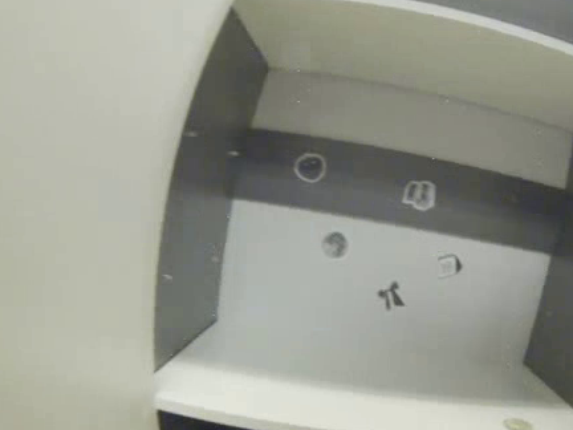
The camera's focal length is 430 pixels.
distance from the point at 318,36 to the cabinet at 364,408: 49.3 centimeters.
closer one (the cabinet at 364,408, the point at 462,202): The cabinet at 364,408.
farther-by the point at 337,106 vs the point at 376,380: 15.5 centimeters.
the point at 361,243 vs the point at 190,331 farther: The point at 361,243.
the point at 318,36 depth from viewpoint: 49.0 centimeters.
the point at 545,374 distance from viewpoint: 48.3 centimeters.
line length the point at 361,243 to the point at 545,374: 35.8 centimeters.
